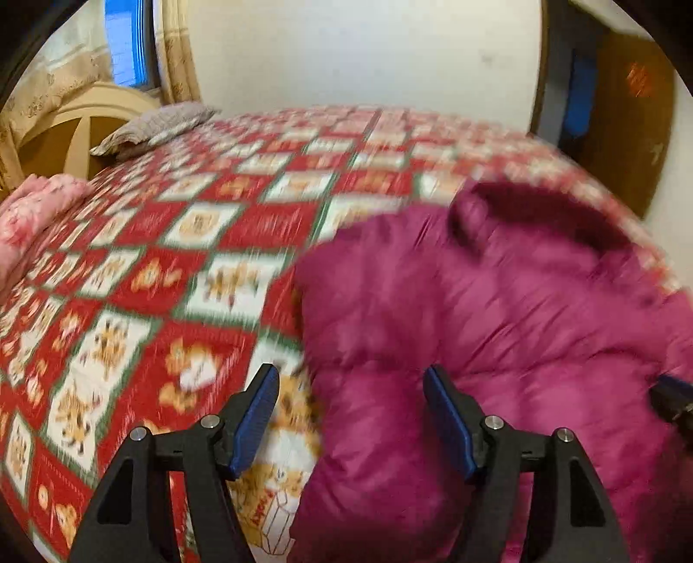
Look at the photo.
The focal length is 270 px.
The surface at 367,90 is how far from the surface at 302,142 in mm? 1385 mm
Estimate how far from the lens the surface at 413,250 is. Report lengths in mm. 163 mm
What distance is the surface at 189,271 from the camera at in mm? 202 mm
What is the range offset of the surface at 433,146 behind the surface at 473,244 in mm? 285 mm
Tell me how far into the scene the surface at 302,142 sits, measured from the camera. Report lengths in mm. 449 mm
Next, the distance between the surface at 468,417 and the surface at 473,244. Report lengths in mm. 125 mm
